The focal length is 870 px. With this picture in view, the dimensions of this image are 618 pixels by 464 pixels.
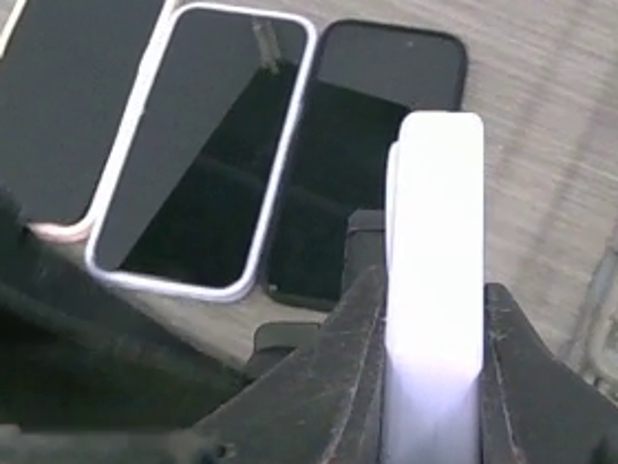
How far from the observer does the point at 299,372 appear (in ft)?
0.330

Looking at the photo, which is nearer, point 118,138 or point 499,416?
point 499,416

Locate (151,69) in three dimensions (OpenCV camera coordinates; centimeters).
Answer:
(-7.4, -7.8, 43.0)

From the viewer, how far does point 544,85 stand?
0.417m

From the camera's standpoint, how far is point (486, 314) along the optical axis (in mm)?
120

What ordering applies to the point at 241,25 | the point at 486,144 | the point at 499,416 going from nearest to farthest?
the point at 499,416, the point at 486,144, the point at 241,25

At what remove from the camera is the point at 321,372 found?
100mm

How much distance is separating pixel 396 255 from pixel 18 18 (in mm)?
388

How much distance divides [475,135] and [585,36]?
342 mm

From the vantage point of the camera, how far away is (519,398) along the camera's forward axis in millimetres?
89

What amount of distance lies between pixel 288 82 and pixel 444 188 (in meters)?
0.315

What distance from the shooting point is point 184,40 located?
435 mm

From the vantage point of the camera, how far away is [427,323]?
10.5 centimetres

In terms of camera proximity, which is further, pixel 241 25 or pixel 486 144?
pixel 241 25

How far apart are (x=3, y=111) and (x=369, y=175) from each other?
0.575 ft

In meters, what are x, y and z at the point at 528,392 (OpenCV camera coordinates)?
(0.024, 0.017, 0.091)

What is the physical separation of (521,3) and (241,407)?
15.38 inches

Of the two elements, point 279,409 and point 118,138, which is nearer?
point 279,409

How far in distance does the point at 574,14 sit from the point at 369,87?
118 mm

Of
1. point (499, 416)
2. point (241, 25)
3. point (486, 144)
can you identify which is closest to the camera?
point (499, 416)

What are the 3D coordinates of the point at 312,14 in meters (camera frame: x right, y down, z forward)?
(0.002, -0.112, 0.447)

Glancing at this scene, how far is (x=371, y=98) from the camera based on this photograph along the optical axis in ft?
1.351

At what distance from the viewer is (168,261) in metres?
0.390
